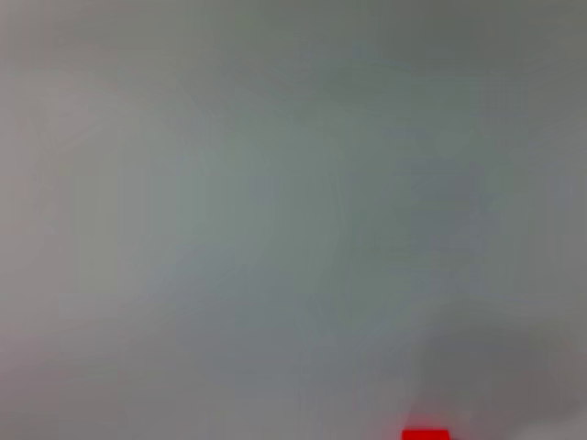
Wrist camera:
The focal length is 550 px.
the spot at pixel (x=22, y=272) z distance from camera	0.21 m
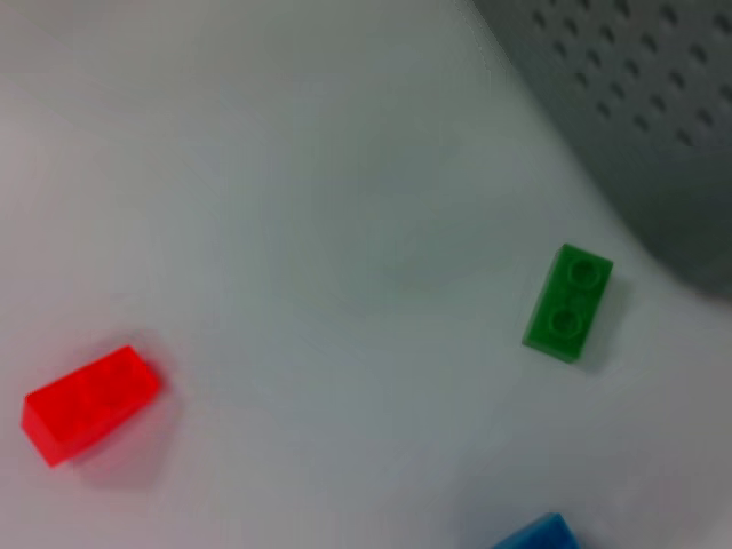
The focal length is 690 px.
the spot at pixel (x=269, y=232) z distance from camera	0.22 m
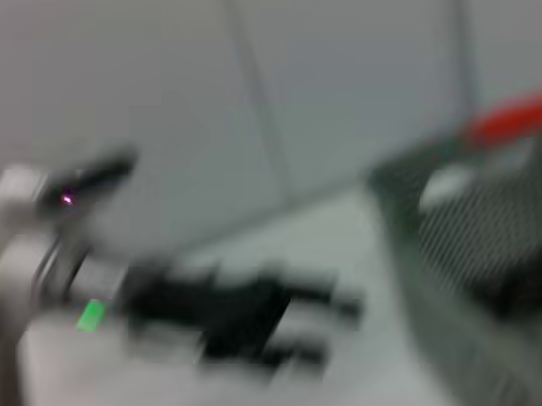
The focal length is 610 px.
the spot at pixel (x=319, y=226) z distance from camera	0.83 m
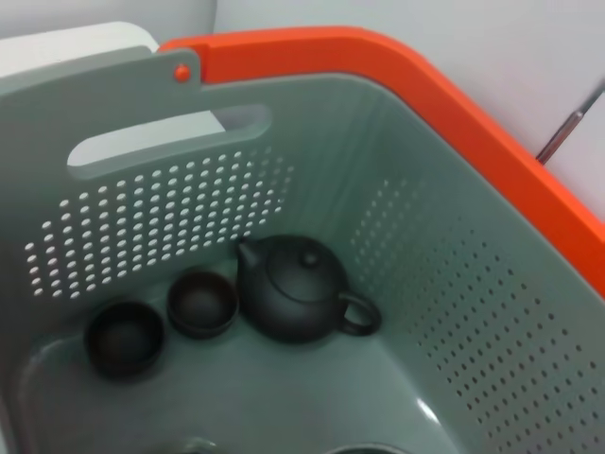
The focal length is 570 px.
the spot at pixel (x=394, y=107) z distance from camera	0.34 m
